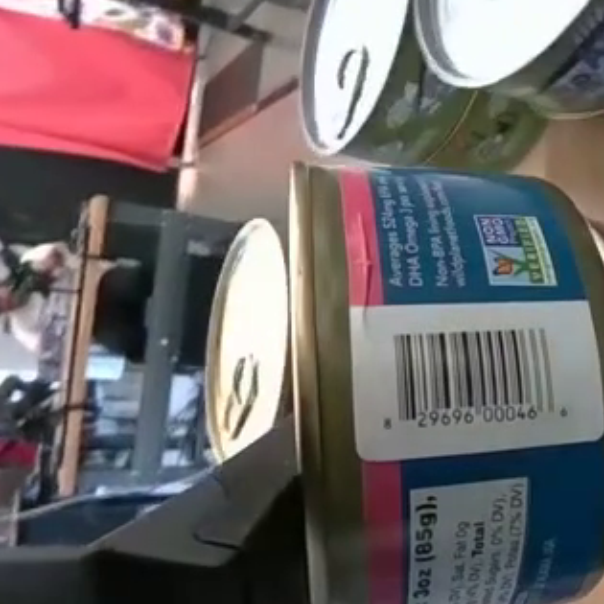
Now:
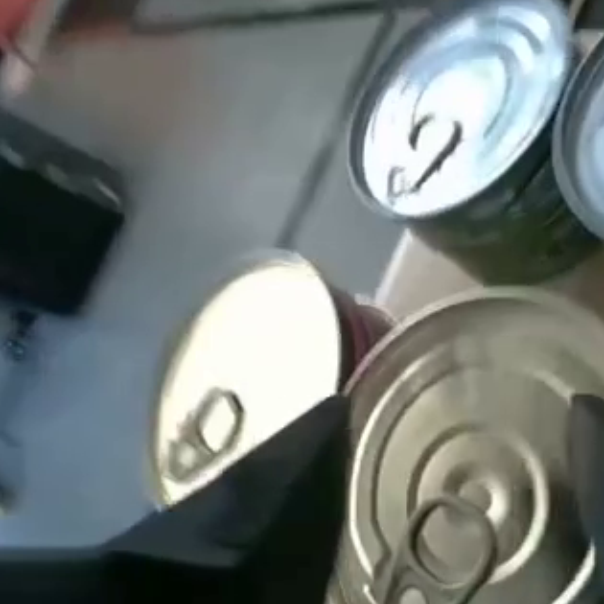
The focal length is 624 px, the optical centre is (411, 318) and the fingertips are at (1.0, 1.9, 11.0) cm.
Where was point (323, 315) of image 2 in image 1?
[280, 260]
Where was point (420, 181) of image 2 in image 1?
[350, 113]
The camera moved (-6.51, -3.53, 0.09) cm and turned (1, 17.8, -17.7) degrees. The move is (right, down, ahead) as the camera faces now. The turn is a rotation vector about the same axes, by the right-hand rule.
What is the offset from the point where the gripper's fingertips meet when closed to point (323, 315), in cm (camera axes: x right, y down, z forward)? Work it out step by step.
Match in image 1: (280, 260)
Lens distortion: small
With the camera's turn undone = (280, 260) rotated by (-1, -17.8, 17.7) degrees = (86, 191)
Disparity in x = 86 − 323 = -237 px
Pixels from centre = 86 − 411 = -325 px
Depth = (focal length × move right − pixels from centre × move ahead) ÷ disparity = (624 × (-6.51) − (-325) × 0.09) ÷ (-237) = (-4062.24 − (-29.25)) ÷ (-237) = -4032.99 ÷ (-237) = 17.0 cm
Right of the camera = (x − centre x) × depth ÷ focal length = (323 − 411) × 17.0 ÷ 624 = -2.4 cm
Down from the camera = (y − centre y) × depth ÷ focal length = (315 − 318) × 17.0 ÷ 624 = -0.1 cm
From the fingertips = (right, down, depth) − fingertips = (-2.4, -0.1, 17.0) − (1.0, 1.9, 11.0) = (-3.4, -2.0, 6.0) cm
Between the fingers? no
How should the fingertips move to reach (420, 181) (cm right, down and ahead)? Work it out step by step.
Match in image 1: (350, 113)
Lens distortion: small
With the camera's turn undone = (350, 113) rotated by (-1, -17.8, 17.7) degrees = (216, 72)
Disparity in x = 216 − 420 = -204 px
Pixels from centre = 216 − 411 = -195 px
Depth = (focal length × move right − pixels from centre × move ahead) ÷ disparity = (624 × (-6.51) − (-195) × 0.09) ÷ (-204) = (-4062.24 − (-17.55)) ÷ (-204) = -4044.69 ÷ (-204) = 19.8 cm
Right of the camera = (x − centre x) × depth ÷ focal length = (420 − 411) × 19.8 ÷ 624 = 0.3 cm
Down from the camera = (y − centre y) × depth ÷ focal length = (181 − 318) × 19.8 ÷ 624 = -4.3 cm
From the fingertips = (right, down, depth) − fingertips = (0.3, -4.3, 19.8) − (1.0, 1.9, 11.0) = (-0.7, -6.2, 8.8) cm
Between the fingers? no
